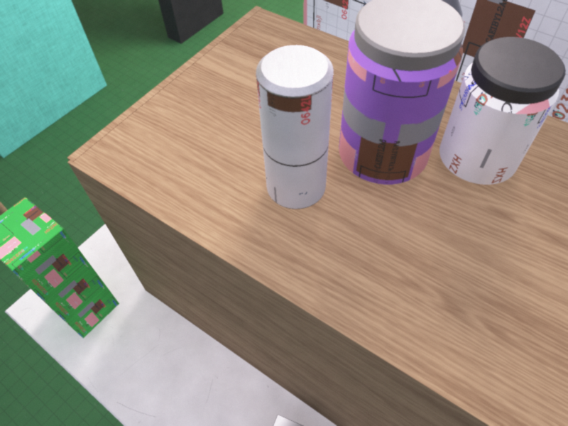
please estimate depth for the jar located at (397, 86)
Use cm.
33 cm.
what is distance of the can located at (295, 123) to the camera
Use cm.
33 cm.
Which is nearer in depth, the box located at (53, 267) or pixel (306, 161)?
Pixel (306, 161).
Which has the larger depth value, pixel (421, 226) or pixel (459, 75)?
Pixel (459, 75).
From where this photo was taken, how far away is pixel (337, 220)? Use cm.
41 cm.
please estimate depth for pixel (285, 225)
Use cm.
41 cm.
